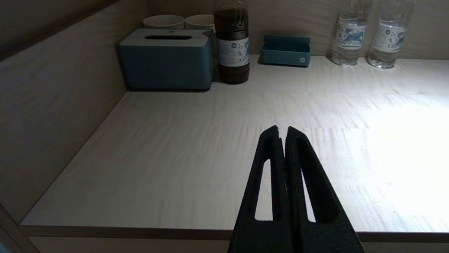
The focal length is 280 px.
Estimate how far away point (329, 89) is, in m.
0.579
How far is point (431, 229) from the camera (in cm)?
31.5
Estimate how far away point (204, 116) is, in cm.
48.5
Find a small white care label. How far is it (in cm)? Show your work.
Position in the image: (232, 48)
Endpoints: (218, 53), (248, 51)
Span in pixels = √((248 - 218)² + (53 - 51)²) = 30 px
Actual span ≈ 5.8 cm
Depth = focal length · actual span / span in pixels = 280 · 5.8 / 30 = 54.1 cm
